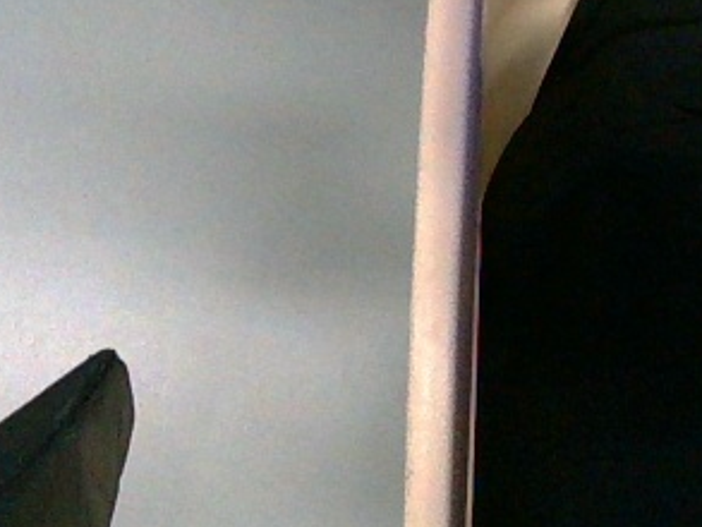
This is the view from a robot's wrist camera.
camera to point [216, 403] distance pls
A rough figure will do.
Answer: approximately 30 centimetres
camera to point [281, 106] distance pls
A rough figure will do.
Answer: approximately 30 centimetres
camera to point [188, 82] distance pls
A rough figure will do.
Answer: approximately 30 centimetres
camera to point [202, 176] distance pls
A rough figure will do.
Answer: approximately 30 centimetres
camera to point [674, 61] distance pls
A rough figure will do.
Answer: approximately 25 centimetres
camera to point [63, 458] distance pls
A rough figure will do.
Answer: approximately 9 centimetres
